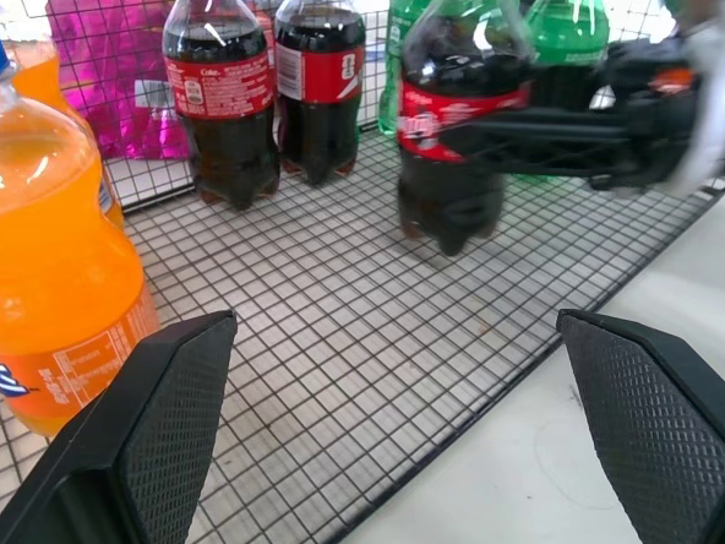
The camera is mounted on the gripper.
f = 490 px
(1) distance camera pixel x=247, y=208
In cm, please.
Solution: 33.5 cm
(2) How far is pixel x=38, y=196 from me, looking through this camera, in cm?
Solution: 13.6 cm
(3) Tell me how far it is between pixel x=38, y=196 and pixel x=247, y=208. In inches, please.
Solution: 7.9 in
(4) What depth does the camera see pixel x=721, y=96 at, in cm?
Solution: 17.3 cm
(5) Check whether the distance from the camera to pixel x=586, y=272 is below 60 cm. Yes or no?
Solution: yes
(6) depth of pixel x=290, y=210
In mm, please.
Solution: 342 mm
